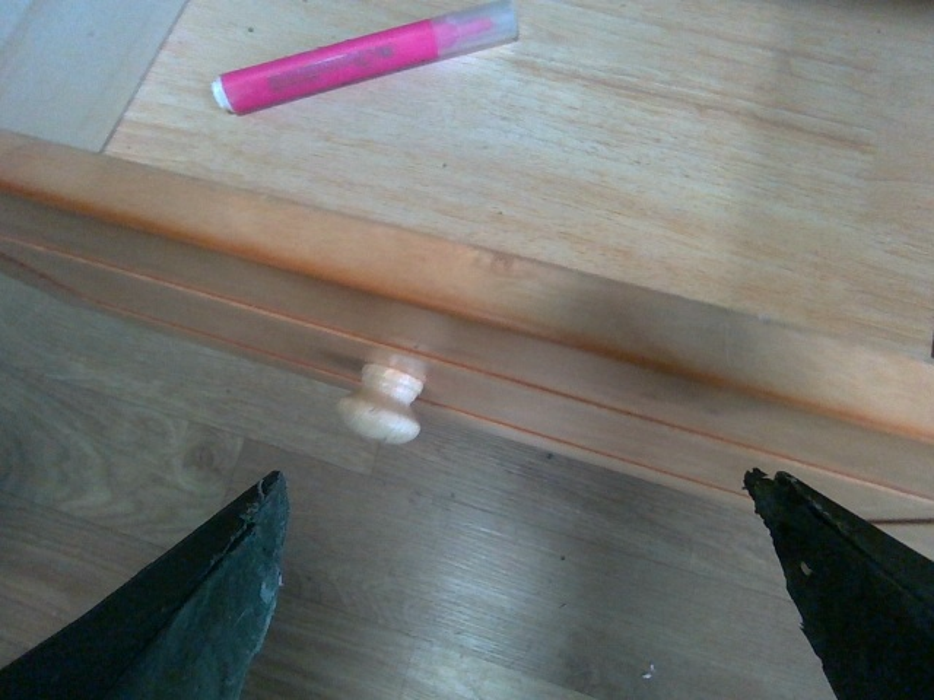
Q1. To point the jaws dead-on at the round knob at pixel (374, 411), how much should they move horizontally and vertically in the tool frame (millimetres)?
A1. left by 34, down by 25

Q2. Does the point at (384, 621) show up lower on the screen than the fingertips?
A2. yes

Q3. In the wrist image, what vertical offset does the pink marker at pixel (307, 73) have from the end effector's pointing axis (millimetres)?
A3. up by 52

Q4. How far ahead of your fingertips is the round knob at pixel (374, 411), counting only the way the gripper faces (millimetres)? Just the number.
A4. 58

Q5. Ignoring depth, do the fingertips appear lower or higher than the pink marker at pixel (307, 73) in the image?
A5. lower

